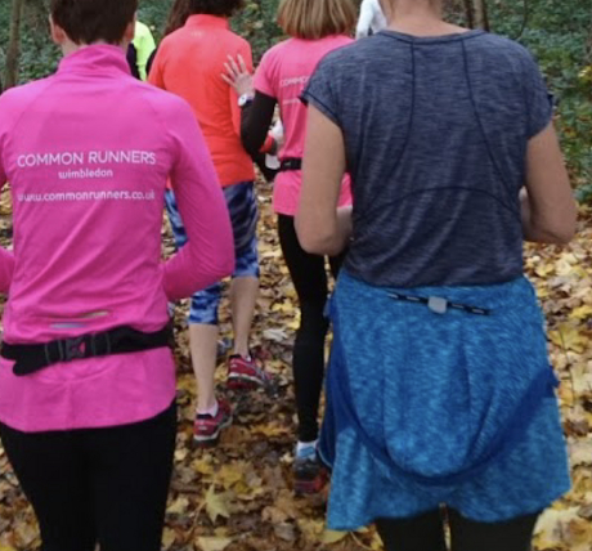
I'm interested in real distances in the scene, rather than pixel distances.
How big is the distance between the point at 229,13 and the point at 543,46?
9.04 metres

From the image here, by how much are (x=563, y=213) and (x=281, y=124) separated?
1.50 meters

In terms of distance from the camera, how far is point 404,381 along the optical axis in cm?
175

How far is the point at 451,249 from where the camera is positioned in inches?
68.6

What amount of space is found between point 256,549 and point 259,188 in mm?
5428

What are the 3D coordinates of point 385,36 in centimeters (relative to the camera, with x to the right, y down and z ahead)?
(19, -52, 170)

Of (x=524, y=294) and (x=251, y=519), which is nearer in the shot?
(x=524, y=294)

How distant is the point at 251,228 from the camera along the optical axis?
372cm

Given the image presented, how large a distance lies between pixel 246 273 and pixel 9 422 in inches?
80.6

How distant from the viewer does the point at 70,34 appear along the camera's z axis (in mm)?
1896

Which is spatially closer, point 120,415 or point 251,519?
point 120,415

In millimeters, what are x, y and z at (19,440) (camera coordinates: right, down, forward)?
(-654, 391, 1868)

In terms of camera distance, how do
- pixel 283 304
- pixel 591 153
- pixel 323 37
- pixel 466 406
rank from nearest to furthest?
pixel 466 406 → pixel 323 37 → pixel 283 304 → pixel 591 153

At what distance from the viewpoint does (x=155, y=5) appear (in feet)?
62.0

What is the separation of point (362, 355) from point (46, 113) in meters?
0.90

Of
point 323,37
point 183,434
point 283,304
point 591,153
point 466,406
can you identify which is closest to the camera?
point 466,406

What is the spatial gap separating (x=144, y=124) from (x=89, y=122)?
13 centimetres

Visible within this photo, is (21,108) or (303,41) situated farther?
(303,41)

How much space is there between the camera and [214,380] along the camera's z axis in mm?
3988

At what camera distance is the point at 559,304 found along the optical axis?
5.05 m

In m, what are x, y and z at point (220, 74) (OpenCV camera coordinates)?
(-0.32, -0.86, 3.35)

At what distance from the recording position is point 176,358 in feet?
15.6

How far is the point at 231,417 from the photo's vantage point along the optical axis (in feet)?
13.3
